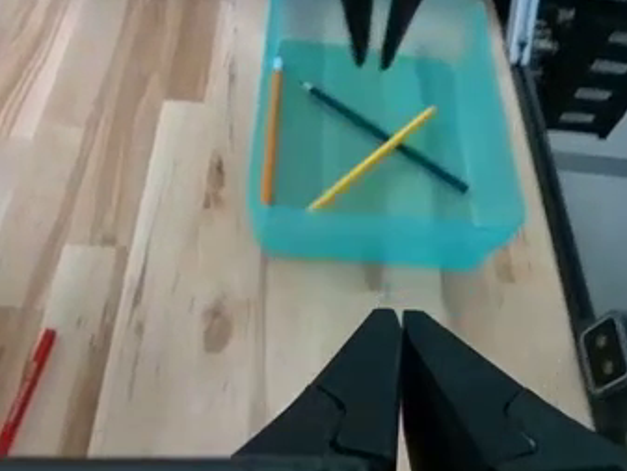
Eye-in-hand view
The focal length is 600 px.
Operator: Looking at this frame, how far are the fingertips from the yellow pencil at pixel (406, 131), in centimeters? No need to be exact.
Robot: Around 40 centimeters
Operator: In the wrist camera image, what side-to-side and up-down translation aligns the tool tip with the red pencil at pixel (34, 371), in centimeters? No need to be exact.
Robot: 20 centimeters left, 14 centimeters down
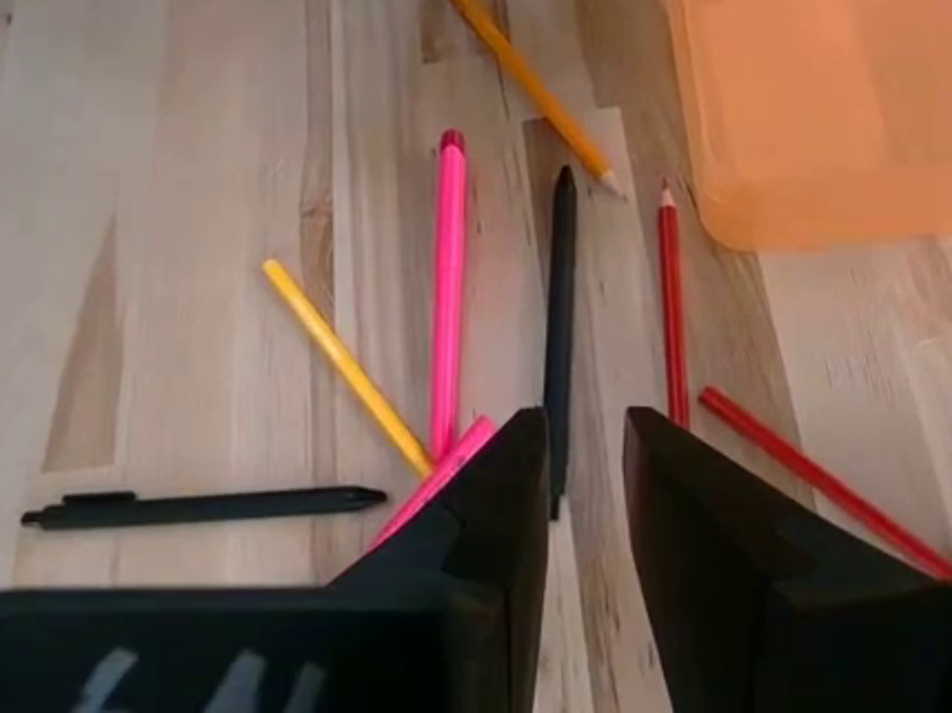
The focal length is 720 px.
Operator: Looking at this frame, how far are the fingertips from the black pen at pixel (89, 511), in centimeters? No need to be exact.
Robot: Around 26 centimeters
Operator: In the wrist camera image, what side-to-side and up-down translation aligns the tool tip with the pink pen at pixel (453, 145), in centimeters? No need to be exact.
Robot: 4 centimeters left, 1 centimeter up
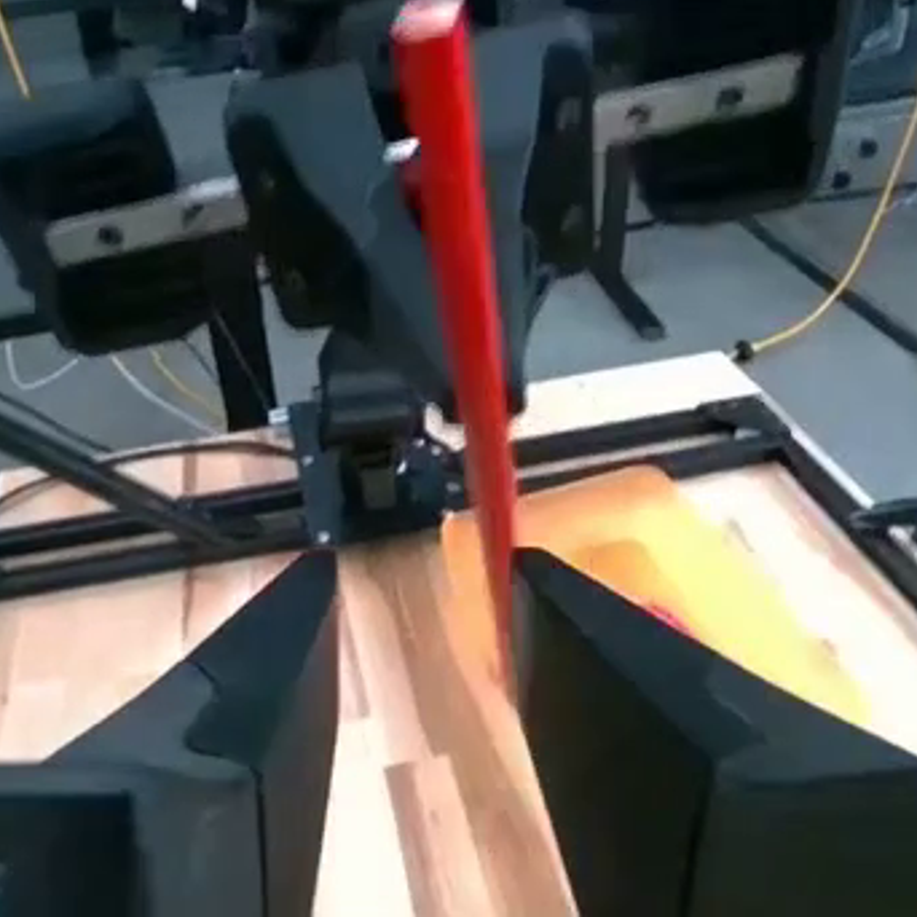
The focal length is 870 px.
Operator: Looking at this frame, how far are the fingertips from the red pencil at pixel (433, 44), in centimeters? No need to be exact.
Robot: Around 6 centimeters
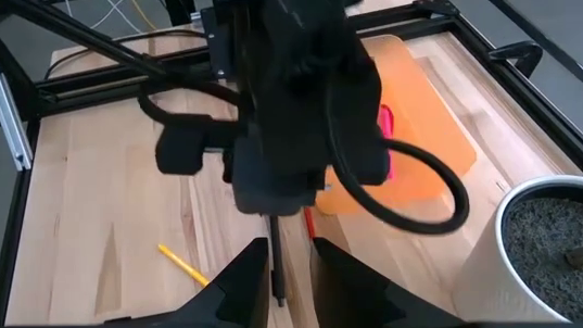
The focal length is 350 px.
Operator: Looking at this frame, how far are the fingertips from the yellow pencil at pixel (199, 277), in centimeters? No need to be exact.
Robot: Around 32 centimeters
